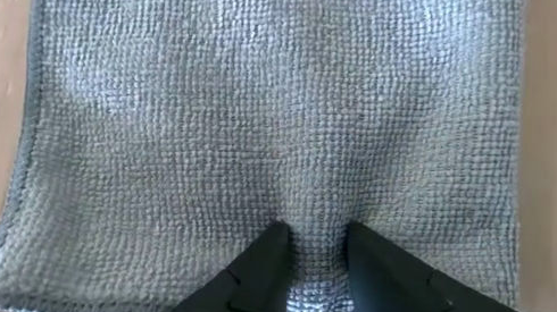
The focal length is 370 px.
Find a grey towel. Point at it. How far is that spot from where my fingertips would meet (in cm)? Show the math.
Where the fingertips would meet: pixel (323, 242), depth ≈ 11.0 cm
Grey towel: pixel (255, 97), depth ≈ 10.4 cm
Forward = object depth - fingertip depth = 10.4 - 11.0 = -0.6 cm
Right of the fingertips ≈ -2.0 cm
Down from the fingertips ≈ -4.2 cm
Total distance = sqrt(forward^2 + right^2 + down^2) = sqrt((-0.6)^2 + (-2.0)^2 + (-4.2)^2) = 4.7 cm
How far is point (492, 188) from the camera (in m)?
0.099
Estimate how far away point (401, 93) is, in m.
0.104
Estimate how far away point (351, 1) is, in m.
0.107
